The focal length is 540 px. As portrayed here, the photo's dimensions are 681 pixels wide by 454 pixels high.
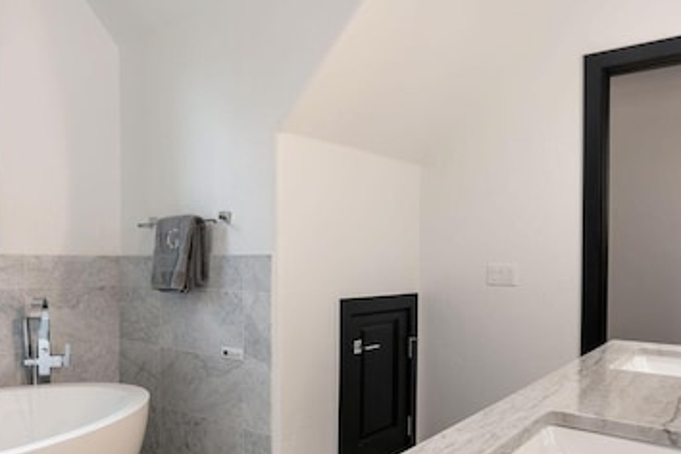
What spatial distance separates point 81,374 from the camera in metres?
2.68

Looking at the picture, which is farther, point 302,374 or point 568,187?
point 568,187

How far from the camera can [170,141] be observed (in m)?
2.70

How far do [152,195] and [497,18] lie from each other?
6.05 feet

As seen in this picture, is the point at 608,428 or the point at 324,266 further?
the point at 324,266

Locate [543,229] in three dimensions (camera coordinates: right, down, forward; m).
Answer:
(1.01, 0.03, 2.85)

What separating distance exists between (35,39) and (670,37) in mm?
2945

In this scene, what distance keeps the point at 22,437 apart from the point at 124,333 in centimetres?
78

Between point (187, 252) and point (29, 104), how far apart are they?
1115mm

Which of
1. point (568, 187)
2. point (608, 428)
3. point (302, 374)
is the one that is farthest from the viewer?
point (568, 187)

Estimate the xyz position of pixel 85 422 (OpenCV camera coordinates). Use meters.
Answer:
(-1.11, 0.85, 2.22)

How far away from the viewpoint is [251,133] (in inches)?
92.9

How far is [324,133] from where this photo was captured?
8.11 ft

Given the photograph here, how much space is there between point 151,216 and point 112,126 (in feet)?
1.93

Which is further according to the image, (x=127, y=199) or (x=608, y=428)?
(x=127, y=199)

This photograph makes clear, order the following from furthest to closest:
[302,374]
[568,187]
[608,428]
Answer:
[568,187] → [302,374] → [608,428]

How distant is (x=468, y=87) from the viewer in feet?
9.54

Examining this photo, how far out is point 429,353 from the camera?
10.4ft

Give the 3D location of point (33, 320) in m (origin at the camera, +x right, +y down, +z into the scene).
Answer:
(-1.46, 0.44, 2.45)

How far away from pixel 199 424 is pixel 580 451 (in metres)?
1.84

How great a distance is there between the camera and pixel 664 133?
3.51 metres

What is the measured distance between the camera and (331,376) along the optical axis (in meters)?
2.52

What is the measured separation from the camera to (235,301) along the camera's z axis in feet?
7.77
